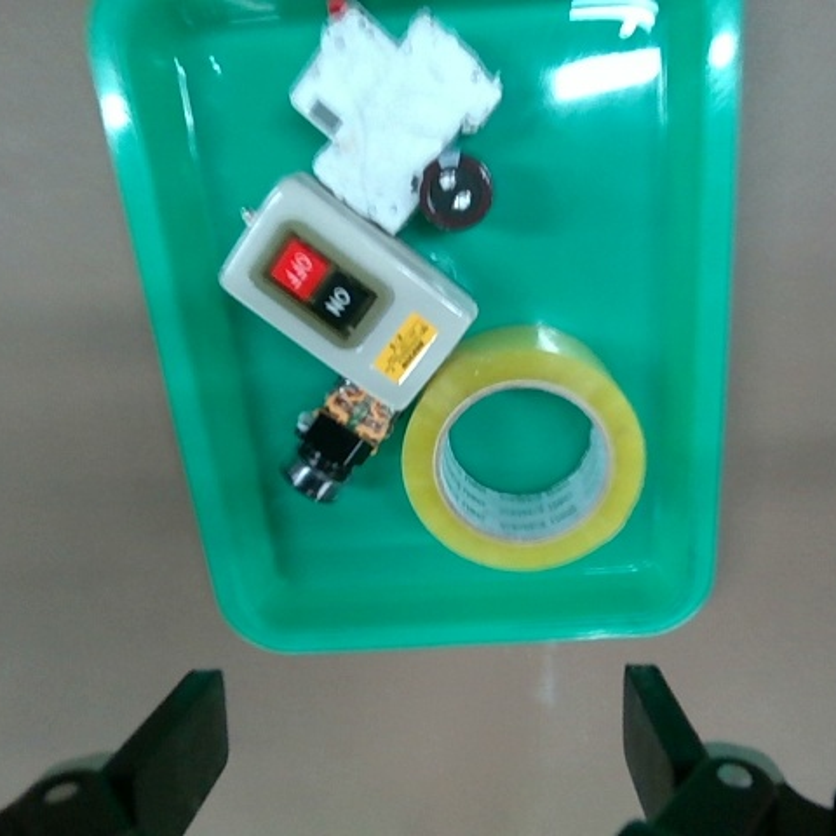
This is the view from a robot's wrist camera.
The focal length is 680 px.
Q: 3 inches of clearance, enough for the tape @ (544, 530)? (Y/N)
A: N
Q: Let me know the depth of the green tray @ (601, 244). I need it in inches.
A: 12.6 inches
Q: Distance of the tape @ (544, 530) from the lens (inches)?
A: 13.1 inches
